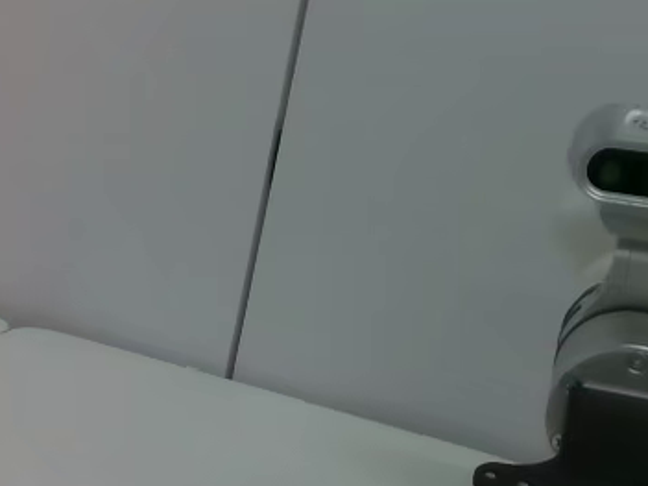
Q1. What's the distance to the spot at (264, 287) from the camera position in centimeters? Just the number.
A1. 88.9

Q2. camera to the spot at (336, 183) distance pls
Report lengths in centimeters. Just the number.
A2. 86.4

Q3. Estimate the true distance between the spot at (183, 72) and the spot at (36, 309). Report lengths in centimeters. Just the number.
A3. 23.6

Q4. Has the spot at (335, 63) got more than 40cm of space between it and the camera?
A4. Yes

Q5. What's the z-distance of the spot at (36, 309) from the camera in centimeters? Just the number.
A5. 93.1

Q6. Where along the depth axis is the spot at (183, 72), counting from the camera in centimeters? Just the number.
A6. 87.4

